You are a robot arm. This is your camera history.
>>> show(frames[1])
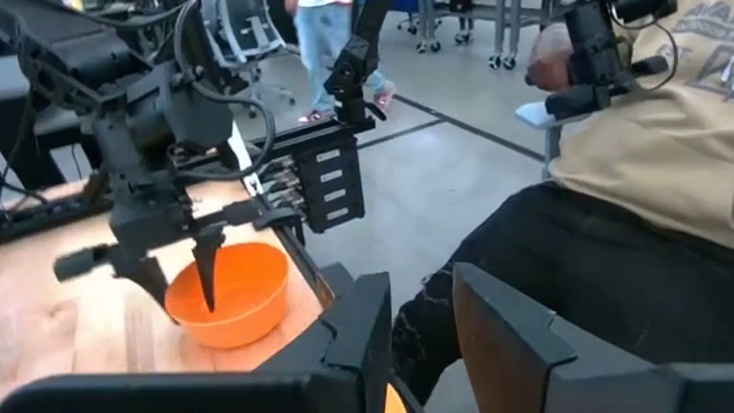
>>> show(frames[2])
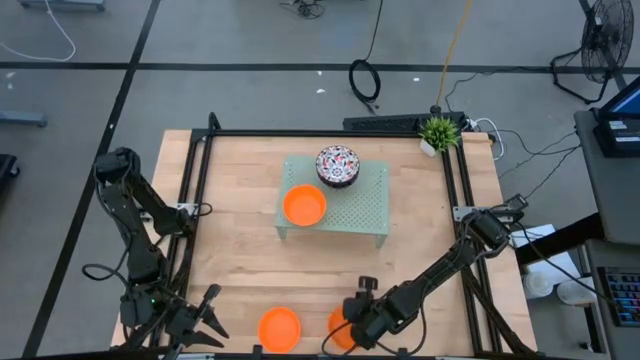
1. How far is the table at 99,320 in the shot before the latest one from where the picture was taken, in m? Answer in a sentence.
Along the camera's viewing axis, the table at 99,320 in the shot before the latest one is 0.484 metres out.
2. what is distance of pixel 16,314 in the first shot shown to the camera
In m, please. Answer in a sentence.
The camera's distance to pixel 16,314 in the first shot shown comes out to 0.510 metres.
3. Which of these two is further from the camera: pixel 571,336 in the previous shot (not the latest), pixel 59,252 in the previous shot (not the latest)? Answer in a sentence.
Between pixel 571,336 in the previous shot (not the latest) and pixel 59,252 in the previous shot (not the latest), the object deeper in the scene is pixel 59,252 in the previous shot (not the latest).
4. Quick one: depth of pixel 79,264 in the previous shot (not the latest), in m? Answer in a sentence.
Pixel 79,264 in the previous shot (not the latest) lies at roughly 0.361 metres from the camera.
